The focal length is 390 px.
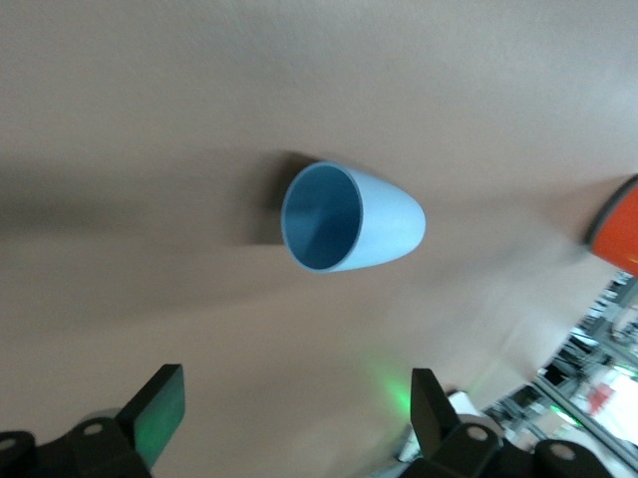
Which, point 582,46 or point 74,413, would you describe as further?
point 582,46

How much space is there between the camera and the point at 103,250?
9.35 inches

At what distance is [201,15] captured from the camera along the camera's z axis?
0.20 meters

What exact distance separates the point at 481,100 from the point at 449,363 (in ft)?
1.73

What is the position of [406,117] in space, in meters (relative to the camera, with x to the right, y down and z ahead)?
(0.069, -0.104, 0.318)

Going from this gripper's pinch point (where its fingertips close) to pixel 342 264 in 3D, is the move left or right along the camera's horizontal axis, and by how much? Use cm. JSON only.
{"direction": "right", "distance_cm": 2.4}

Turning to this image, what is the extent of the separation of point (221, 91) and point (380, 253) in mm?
148

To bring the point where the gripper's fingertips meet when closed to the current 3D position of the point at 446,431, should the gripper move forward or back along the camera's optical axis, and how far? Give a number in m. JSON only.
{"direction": "back", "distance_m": 0.052}

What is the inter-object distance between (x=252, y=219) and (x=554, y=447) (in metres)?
0.23

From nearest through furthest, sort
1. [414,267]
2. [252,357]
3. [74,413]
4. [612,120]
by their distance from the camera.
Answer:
[74,413]
[252,357]
[414,267]
[612,120]

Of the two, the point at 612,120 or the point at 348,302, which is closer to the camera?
the point at 348,302

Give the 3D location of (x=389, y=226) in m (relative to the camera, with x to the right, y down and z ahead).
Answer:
(0.046, -0.012, 0.267)

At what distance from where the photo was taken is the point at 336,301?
40.8 cm

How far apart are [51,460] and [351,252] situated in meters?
0.18

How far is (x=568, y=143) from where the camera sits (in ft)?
1.67

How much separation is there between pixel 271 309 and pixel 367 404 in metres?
0.35

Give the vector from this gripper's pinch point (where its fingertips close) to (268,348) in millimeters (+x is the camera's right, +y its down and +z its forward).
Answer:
(-43, 43, 223)

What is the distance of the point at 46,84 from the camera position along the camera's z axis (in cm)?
17.9

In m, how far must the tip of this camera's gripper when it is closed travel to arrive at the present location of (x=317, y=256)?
0.13

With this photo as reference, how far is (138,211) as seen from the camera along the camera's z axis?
0.776 ft

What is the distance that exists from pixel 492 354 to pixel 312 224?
29.07 inches

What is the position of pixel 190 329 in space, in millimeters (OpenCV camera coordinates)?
(-107, 70, 315)

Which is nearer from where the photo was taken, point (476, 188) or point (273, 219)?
point (273, 219)

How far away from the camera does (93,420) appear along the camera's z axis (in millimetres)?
107

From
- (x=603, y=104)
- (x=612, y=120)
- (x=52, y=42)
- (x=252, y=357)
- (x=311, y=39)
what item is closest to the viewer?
(x=52, y=42)

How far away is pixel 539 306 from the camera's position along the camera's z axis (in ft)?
2.85

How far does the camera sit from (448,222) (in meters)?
0.45
